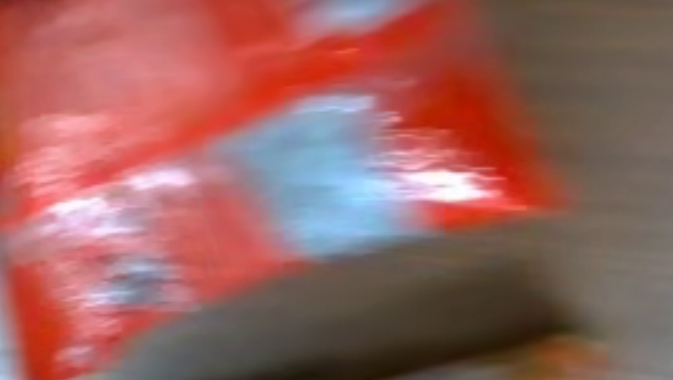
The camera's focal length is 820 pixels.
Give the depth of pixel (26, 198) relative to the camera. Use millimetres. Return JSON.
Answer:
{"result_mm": 216}
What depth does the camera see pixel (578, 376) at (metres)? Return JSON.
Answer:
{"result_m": 0.197}
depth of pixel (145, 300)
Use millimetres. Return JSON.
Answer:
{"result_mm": 212}
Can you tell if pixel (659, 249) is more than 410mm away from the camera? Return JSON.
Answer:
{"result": false}
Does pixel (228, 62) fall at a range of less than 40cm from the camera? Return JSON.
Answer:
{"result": true}
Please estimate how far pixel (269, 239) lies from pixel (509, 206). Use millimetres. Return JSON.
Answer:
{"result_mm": 56}
